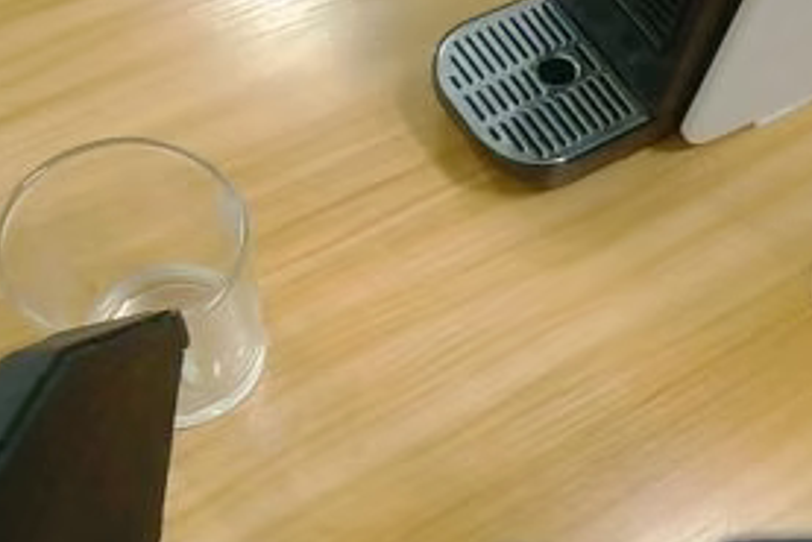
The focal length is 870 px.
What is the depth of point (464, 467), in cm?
32.9
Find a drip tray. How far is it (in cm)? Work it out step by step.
Position in the image: (532, 89)
Opposite edges: (473, 21), (593, 165)
Apparent size = √((593 - 473)² + (165 - 21)²) = 187 px
Physical size ≈ 8.6 cm
Depth = focal length · physical size / apparent size = 870 · 8.6 / 187 = 40.0 cm
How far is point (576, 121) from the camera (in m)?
0.37
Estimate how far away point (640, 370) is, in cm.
35.7
